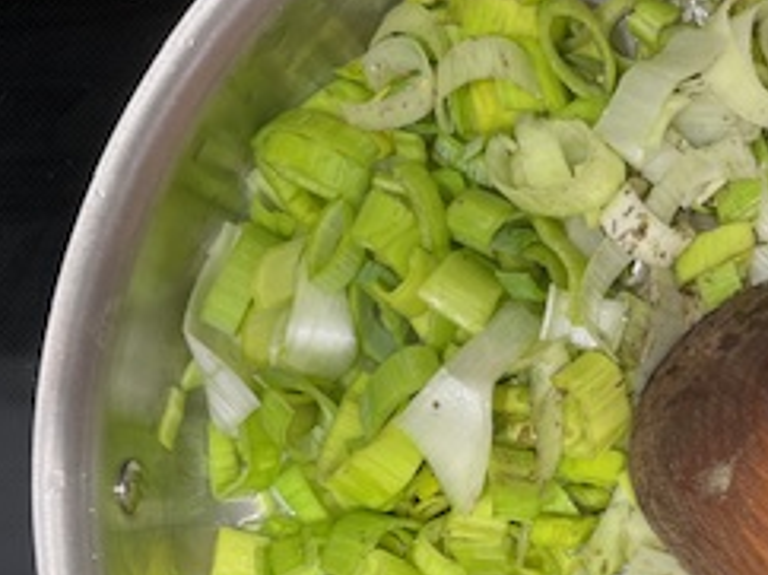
In camera coordinates, point <195, 436> has a depth of 56.0 cm.
Point <195, 436> and the white leek slice at <468, 405> sit about 6.4 cm from each other.
Looking through the camera, the white leek slice at <468, 405> is about 53.5 cm away.
Point <249, 433> and point <26, 192> sit about 8.9 cm from each other.
By my estimate, point <26, 192> is 58.8 cm from the camera.
Point <249, 433> appears at a camera distance of 54.6 cm.
